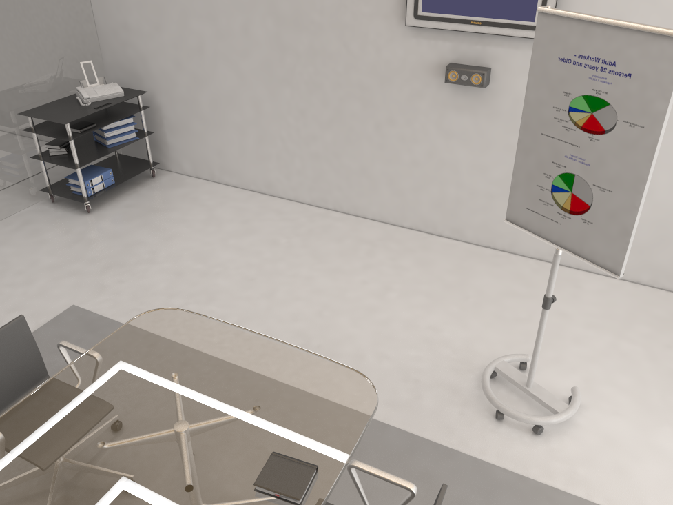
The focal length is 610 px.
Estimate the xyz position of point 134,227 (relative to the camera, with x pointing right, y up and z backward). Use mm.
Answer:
(-1743, 217, -5281)

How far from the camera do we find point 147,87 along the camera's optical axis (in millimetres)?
5880

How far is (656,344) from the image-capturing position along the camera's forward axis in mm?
3931

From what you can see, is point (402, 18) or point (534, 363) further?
point (402, 18)

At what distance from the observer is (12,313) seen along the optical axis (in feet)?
13.9

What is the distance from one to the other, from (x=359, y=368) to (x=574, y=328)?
58.7 inches

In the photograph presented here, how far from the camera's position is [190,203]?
5652mm

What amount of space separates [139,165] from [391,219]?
2609 millimetres

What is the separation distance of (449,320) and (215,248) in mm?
2004

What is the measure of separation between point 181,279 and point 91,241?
3.38 ft

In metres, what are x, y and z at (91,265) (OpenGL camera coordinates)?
(-1.91, -0.10, -4.77)

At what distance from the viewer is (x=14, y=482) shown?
221cm

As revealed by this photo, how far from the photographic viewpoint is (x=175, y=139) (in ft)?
19.8

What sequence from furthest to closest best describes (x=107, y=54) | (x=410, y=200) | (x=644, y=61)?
1. (x=107, y=54)
2. (x=410, y=200)
3. (x=644, y=61)

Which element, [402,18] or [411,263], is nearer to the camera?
[402,18]

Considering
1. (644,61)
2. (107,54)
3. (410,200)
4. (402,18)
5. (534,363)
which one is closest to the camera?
(644,61)

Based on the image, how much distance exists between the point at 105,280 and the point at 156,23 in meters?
2.42

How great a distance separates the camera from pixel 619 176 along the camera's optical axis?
259 cm

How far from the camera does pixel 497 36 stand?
4.16 meters

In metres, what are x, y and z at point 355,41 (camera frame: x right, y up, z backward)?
(0.14, 1.61, -4.66)

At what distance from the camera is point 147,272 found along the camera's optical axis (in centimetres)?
467

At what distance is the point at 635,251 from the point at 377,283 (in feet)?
6.17
